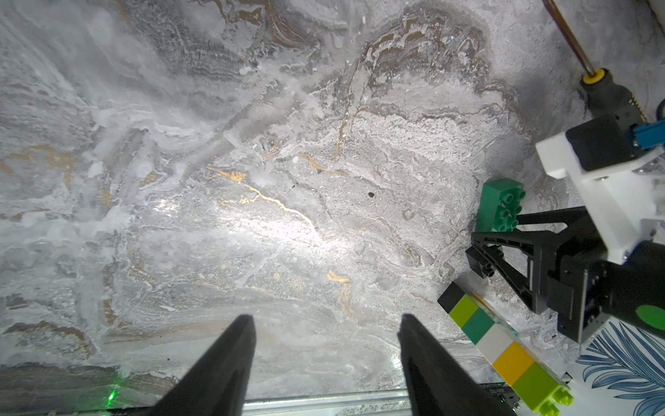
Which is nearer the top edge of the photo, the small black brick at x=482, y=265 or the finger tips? the small black brick at x=482, y=265
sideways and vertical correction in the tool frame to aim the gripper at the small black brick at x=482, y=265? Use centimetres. right by 17.5 cm, then down by 9.4 cm
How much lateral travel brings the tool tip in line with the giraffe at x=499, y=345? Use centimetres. right by 17.0 cm
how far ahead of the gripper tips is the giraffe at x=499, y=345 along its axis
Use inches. 3.1 in
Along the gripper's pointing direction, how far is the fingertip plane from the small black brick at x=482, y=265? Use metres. 0.139 m
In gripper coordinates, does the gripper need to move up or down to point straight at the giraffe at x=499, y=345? down
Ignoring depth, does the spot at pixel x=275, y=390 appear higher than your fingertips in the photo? no
